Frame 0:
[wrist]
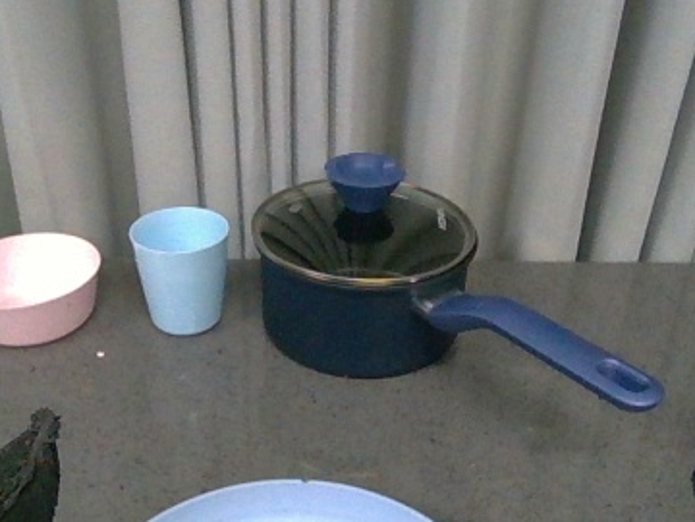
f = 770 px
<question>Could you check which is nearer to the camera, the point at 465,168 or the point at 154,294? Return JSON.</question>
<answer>{"result": "point at 154,294"}</answer>
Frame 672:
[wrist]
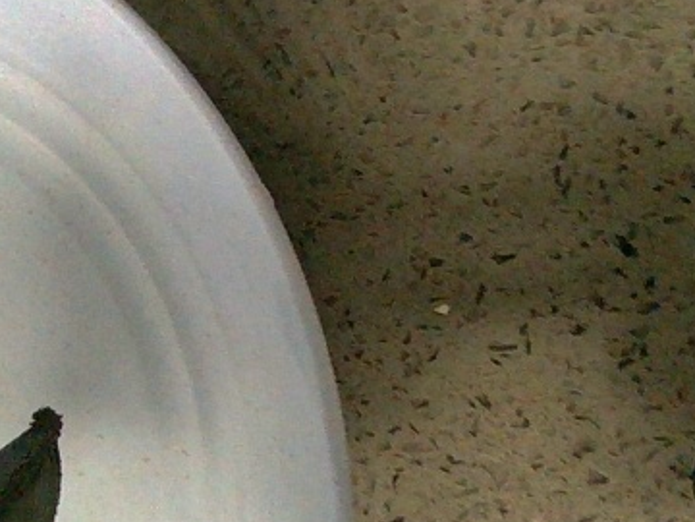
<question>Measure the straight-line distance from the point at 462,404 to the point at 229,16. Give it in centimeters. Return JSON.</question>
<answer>{"result_cm": 7.7}</answer>
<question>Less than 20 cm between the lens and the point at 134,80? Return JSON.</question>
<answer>{"result": true}</answer>
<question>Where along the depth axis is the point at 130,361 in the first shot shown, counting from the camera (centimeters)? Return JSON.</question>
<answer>{"result_cm": 58.7}</answer>
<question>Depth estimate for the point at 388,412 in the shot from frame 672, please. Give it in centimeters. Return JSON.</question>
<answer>{"result_cm": 12.9}</answer>
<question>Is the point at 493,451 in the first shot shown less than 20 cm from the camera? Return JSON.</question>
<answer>{"result": false}</answer>
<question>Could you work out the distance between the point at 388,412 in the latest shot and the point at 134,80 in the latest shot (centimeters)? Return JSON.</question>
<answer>{"result_cm": 6.7}</answer>
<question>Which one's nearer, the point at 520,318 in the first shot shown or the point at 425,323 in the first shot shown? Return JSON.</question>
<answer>{"result": "point at 520,318 in the first shot shown"}</answer>
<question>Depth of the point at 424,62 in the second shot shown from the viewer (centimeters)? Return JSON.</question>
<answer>{"result_cm": 13.2}</answer>
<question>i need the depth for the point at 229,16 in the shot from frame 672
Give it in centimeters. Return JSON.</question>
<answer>{"result_cm": 13.4}</answer>
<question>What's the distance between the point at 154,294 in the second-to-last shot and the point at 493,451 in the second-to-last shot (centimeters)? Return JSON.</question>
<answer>{"result_cm": 28.1}</answer>
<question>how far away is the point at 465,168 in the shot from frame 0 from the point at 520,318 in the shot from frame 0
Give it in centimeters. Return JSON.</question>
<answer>{"result_cm": 27.1}</answer>
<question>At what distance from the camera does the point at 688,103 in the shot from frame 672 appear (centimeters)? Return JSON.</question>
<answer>{"result_cm": 12.6}</answer>
